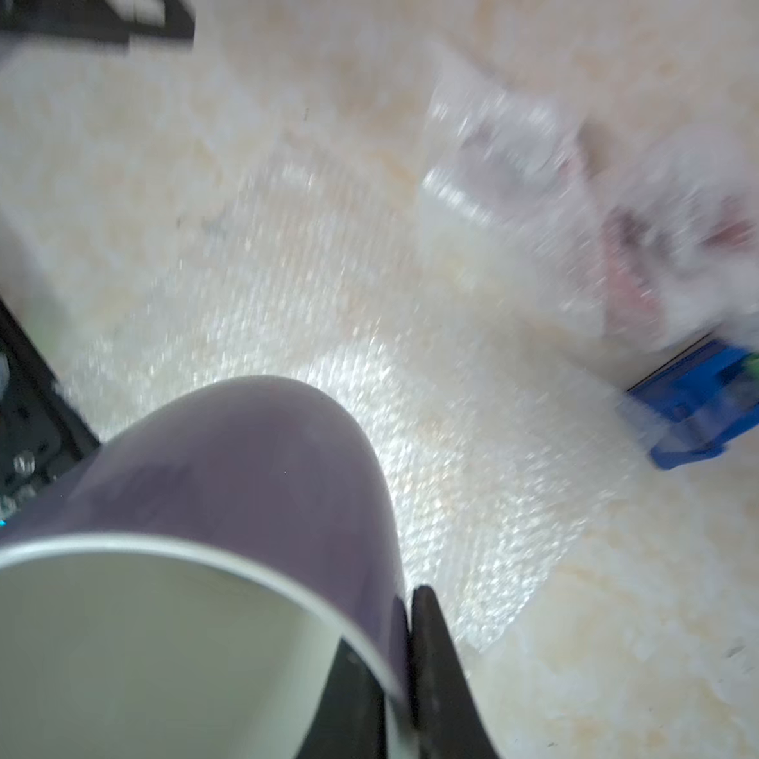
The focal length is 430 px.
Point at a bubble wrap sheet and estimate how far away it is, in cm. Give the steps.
Pixel: (294, 290)
Edges: (176, 264), (549, 570)
Span in pixels = sqrt((549 - 176)^2 + (570 - 264)^2) = 482 px
Real span ≈ 40.5 cm
Depth = focal length * real span / span in pixels = 430 * 40.5 / 482 = 36.1 cm
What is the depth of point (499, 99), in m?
0.309
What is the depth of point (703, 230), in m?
0.281
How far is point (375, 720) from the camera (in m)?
0.064
